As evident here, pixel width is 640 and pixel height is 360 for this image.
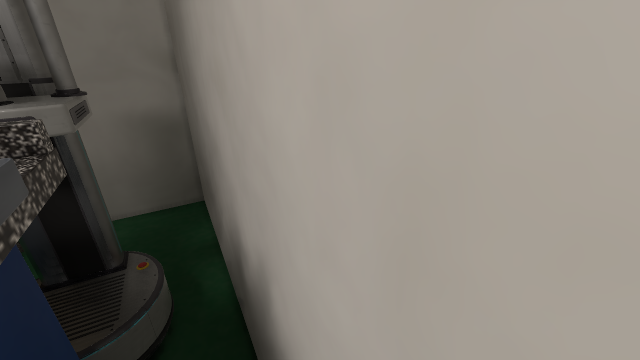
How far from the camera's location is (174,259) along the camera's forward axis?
164.0cm

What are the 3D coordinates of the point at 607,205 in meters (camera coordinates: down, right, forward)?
(0.007, 0.084, 0.084)

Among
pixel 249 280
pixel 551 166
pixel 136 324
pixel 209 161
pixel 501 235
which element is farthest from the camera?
pixel 209 161

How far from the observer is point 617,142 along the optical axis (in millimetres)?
79

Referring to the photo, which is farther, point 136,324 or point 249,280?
point 136,324

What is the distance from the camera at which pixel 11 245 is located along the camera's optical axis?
0.37 m

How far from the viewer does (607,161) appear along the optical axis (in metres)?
0.08

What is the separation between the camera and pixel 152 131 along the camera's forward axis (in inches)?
76.73

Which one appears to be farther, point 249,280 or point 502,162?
point 249,280

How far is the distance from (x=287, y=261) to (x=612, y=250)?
37.1 centimetres

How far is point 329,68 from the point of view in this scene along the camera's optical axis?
0.672 ft

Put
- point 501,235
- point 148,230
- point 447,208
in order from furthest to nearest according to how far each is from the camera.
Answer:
point 148,230 → point 447,208 → point 501,235

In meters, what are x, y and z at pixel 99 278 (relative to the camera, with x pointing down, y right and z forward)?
(0.402, -0.899, 1.163)

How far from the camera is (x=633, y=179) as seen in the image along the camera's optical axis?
7.8 centimetres

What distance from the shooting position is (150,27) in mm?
1745

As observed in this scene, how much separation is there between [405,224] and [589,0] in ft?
0.39

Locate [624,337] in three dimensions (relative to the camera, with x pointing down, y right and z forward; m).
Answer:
(0.048, 0.092, 0.087)

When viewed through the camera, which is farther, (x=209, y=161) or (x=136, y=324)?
(x=209, y=161)

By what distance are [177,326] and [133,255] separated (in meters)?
0.38

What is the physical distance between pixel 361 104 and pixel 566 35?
0.350 feet

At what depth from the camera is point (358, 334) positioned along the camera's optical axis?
253mm

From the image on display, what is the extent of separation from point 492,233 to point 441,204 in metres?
0.03

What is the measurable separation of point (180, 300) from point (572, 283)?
157.4cm
